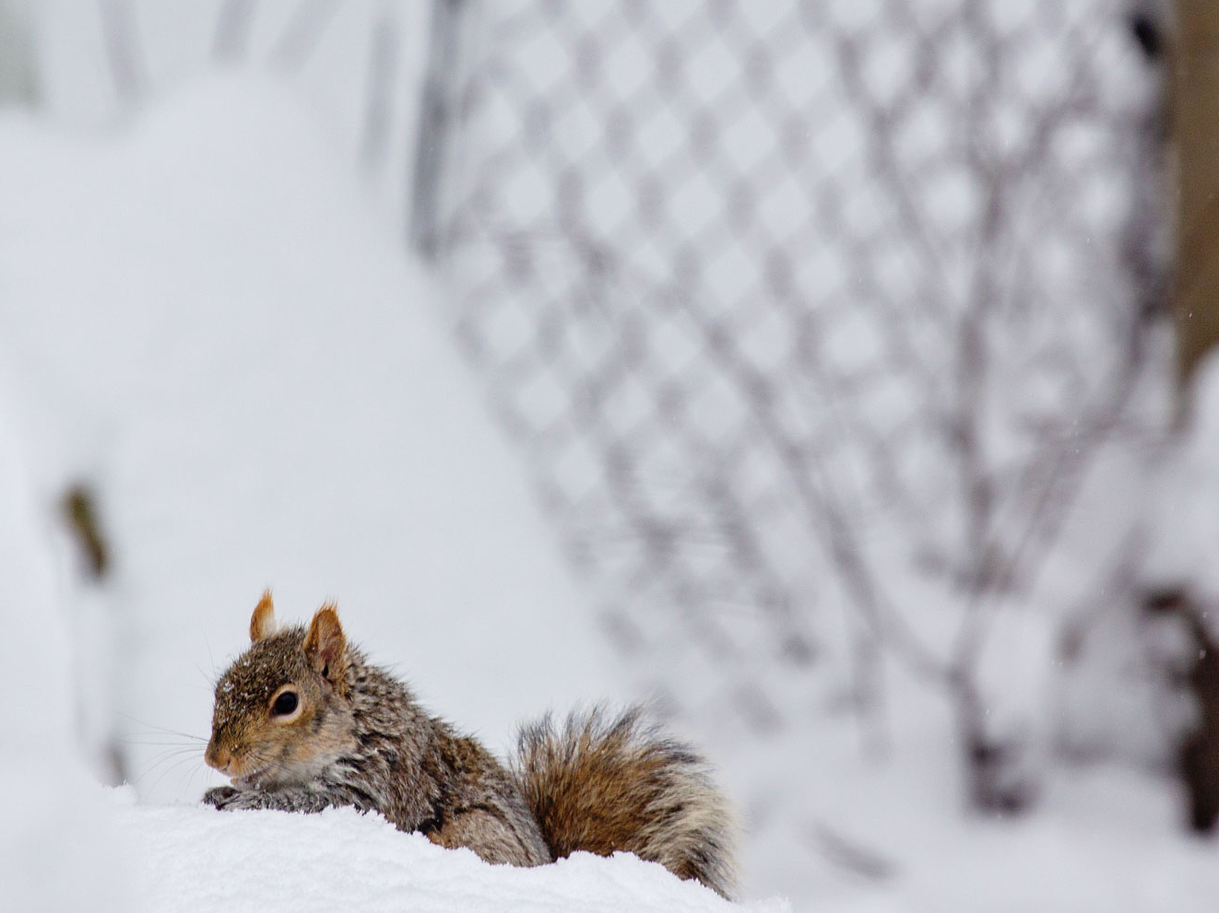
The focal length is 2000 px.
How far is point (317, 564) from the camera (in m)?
1.221
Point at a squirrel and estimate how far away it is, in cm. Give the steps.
Position in the image: (446, 773)
Opposite edges: (218, 704), (733, 836)
Size in pixels = √((733 - 218)² + (836 - 704)²) = 532 px
Real size ≈ 24.0 cm
Depth = focal length × real size / size in pixels = 2000 × 24.0 / 532 = 90.2 cm
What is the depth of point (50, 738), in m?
0.456
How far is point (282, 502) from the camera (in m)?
1.266
